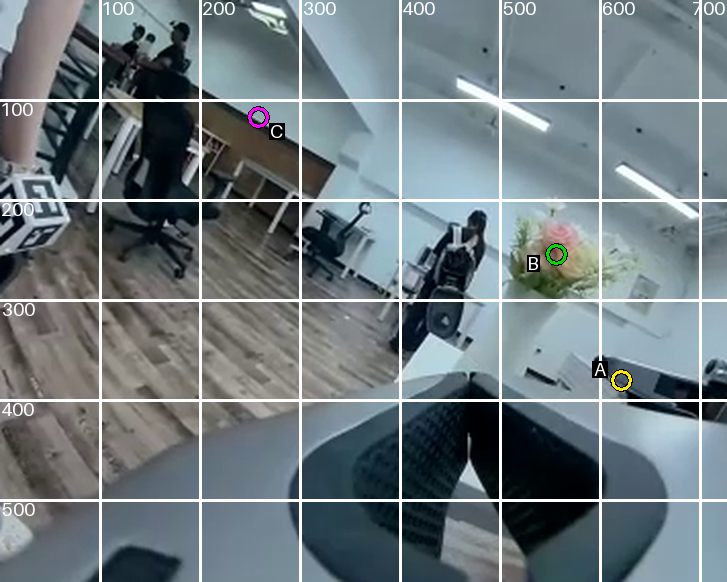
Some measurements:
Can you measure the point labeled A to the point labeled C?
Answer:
The segment joining the point labeled A and the point labeled C has a length of 6.54 m.
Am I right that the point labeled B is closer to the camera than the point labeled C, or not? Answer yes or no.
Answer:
Yes
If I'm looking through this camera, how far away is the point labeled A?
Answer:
Relative to the camera, the point labeled A sits at a depth of 0.22 m.
